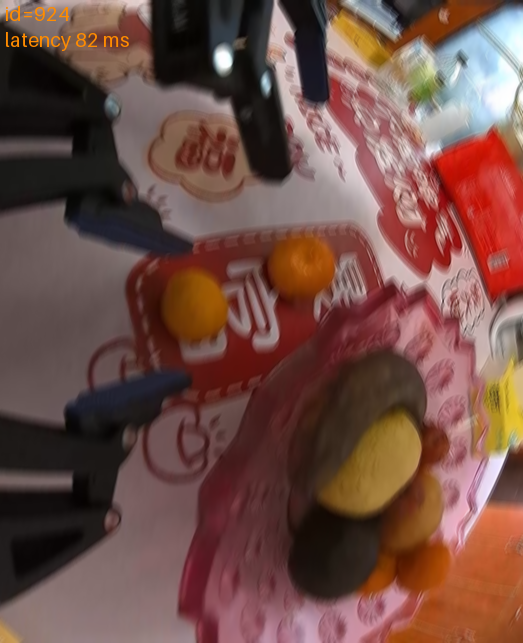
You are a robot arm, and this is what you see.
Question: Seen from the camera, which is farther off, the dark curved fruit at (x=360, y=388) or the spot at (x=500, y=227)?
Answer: The more distant is the spot at (x=500, y=227).

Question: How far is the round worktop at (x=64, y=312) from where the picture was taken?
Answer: 12.2cm or so.

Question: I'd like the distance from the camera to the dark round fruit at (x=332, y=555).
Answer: The depth is 12.0cm.

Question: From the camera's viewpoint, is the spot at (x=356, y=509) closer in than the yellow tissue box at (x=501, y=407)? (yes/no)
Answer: yes

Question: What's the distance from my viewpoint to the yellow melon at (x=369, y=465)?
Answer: Depth: 12.1cm.

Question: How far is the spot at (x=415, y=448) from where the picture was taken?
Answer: It's roughly 13.2cm from the lens.

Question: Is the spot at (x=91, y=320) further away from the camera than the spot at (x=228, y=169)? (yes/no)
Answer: no

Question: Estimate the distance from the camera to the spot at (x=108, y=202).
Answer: I'd say 6.9cm.

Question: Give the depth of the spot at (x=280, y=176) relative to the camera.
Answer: Looks like 11.1cm.

